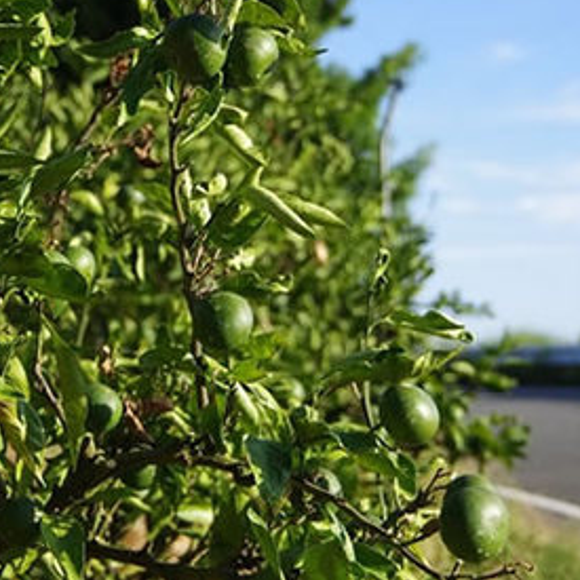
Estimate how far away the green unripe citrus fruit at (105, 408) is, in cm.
141.1
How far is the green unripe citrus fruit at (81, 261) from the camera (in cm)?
160.8
